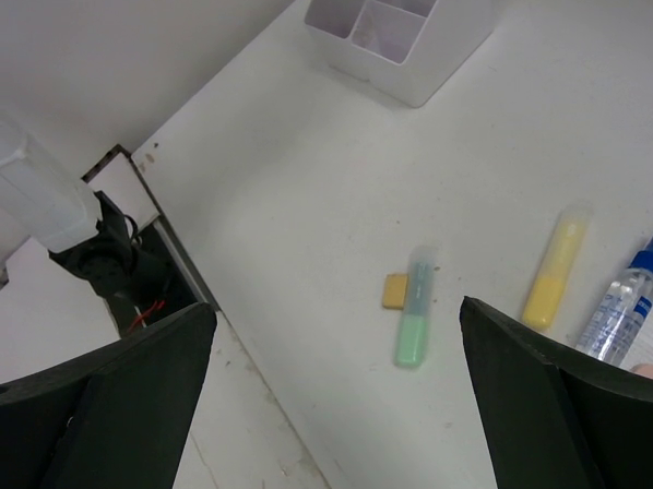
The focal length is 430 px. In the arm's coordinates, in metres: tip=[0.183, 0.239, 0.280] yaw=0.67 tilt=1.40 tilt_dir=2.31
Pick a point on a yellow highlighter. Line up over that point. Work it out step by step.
Yellow highlighter: at (573, 222)
Where the gripper would land: (462, 418)
Gap right in the picture ≈ 0.121 m
Gap up in the picture ≈ 0.156 m
Picture right, in the arm's axes = (cos(yaw), sin(yaw)) = (cos(0.67), sin(0.67)) = (0.784, 0.621)
Picture up, in the arm's axes = (-sin(yaw), cos(yaw)) = (-0.621, 0.784)
Move = gap right · picture right + gap up · picture up = 0.121 · (0.784, 0.621) + 0.156 · (-0.621, 0.784) = (-0.002, 0.197) m
Goal = tip + move = (0.183, 0.239) + (-0.002, 0.197) = (0.181, 0.436) m
Length of the move = √((-0.002)² + 0.197²) = 0.197 m
Lined up already (within 0.02 m)? 0.197 ≥ 0.02, so no
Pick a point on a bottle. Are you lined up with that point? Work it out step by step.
Bottle: at (615, 325)
Where the gripper would land: (462, 418)
Gap right in the picture ≈ 0.125 m
Gap up in the picture ≈ 0.053 m
Picture right, in the arm's axes = (cos(yaw), sin(yaw)) = (cos(0.67), sin(0.67)) = (0.784, 0.621)
Picture up, in the arm's axes = (-sin(yaw), cos(yaw)) = (-0.621, 0.784)
Move = gap right · picture right + gap up · picture up = 0.125 · (0.784, 0.621) + 0.053 · (-0.621, 0.784) = (0.065, 0.119) m
Goal = tip + move = (0.183, 0.239) + (0.065, 0.119) = (0.248, 0.358) m
Length of the move = √(0.065² + 0.119²) = 0.136 m
Lined up (within 0.02 m)? 0.136 ≥ 0.02, so no
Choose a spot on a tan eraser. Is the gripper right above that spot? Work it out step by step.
Tan eraser: at (396, 282)
Where the gripper would land: (462, 418)
Gap right in the picture ≈ -0.045 m
Gap up in the picture ≈ 0.128 m
Picture right, in the arm's axes = (cos(yaw), sin(yaw)) = (cos(0.67), sin(0.67)) = (0.784, 0.621)
Picture up, in the arm's axes = (-sin(yaw), cos(yaw)) = (-0.621, 0.784)
Move = gap right · picture right + gap up · picture up = -0.045 · (0.784, 0.621) + 0.128 · (-0.621, 0.784) = (-0.115, 0.072) m
Goal = tip + move = (0.183, 0.239) + (-0.115, 0.072) = (0.068, 0.311) m
Length of the move = √((-0.115)² + 0.072²) = 0.136 m
Lined up (within 0.02 m)? 0.136 ≥ 0.02, so no
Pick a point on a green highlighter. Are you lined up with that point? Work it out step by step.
Green highlighter: at (413, 331)
Where the gripper would land: (462, 418)
Gap right in the picture ≈ -0.032 m
Gap up in the picture ≈ 0.075 m
Picture right, in the arm's axes = (cos(yaw), sin(yaw)) = (cos(0.67), sin(0.67)) = (0.784, 0.621)
Picture up, in the arm's axes = (-sin(yaw), cos(yaw)) = (-0.621, 0.784)
Move = gap right · picture right + gap up · picture up = -0.032 · (0.784, 0.621) + 0.075 · (-0.621, 0.784) = (-0.072, 0.039) m
Goal = tip + move = (0.183, 0.239) + (-0.072, 0.039) = (0.111, 0.278) m
Length of the move = √((-0.072)² + 0.039²) = 0.082 m
Lined up (within 0.02 m)? 0.082 ≥ 0.02, so no
